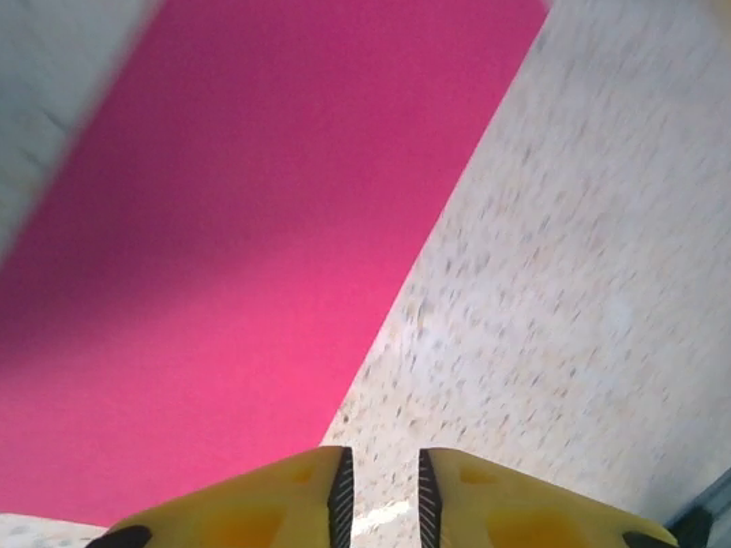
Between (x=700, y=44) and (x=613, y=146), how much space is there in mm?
81

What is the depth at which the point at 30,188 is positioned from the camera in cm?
10.4

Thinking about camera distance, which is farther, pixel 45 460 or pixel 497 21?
pixel 497 21

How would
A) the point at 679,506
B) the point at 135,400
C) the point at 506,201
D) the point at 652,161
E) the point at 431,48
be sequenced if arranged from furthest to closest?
the point at 679,506 → the point at 652,161 → the point at 506,201 → the point at 431,48 → the point at 135,400

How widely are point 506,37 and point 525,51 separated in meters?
0.011

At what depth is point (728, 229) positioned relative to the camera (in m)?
0.317

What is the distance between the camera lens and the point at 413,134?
0.157 meters

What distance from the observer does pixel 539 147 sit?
0.193 m

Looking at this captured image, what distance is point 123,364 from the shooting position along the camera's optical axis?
0.122 metres

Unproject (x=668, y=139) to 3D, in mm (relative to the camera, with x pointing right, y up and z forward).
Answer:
(145, 64, 248)

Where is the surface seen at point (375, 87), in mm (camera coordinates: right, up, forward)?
(3, 51, 146)

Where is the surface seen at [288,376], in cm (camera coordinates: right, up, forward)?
(-2.2, -2.9, 15.0)

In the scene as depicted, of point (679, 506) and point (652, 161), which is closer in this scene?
point (652, 161)

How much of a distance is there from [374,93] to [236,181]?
1.83 inches

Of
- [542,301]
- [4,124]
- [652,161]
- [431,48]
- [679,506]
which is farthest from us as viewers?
[679,506]

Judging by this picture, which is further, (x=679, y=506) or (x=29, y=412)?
(x=679, y=506)

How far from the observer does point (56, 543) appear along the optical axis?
0.122m

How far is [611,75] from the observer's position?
0.686ft

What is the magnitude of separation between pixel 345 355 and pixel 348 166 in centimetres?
5.6

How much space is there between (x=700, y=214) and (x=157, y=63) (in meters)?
0.288

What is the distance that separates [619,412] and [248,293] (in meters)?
0.232

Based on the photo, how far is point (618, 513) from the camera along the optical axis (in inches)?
2.62

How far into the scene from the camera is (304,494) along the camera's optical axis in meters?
0.072
